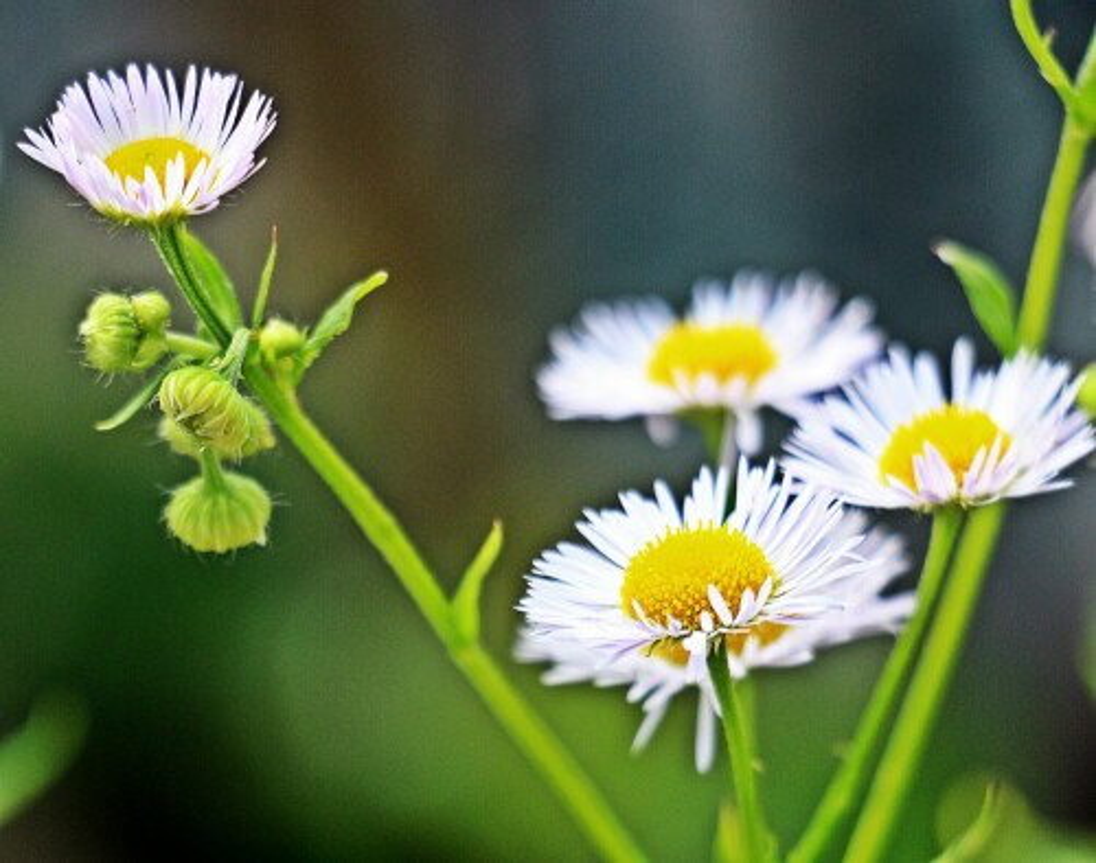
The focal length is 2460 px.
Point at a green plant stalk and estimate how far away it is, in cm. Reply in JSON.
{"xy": [985, 520], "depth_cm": 13.6}
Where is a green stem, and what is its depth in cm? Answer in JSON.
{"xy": [189, 279], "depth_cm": 12.0}
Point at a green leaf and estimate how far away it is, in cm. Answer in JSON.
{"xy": [474, 588], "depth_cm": 13.0}
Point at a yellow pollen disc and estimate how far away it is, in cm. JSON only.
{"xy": [691, 574], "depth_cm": 12.3}
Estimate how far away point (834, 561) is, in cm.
11.8
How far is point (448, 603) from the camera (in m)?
0.134
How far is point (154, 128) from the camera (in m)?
0.127
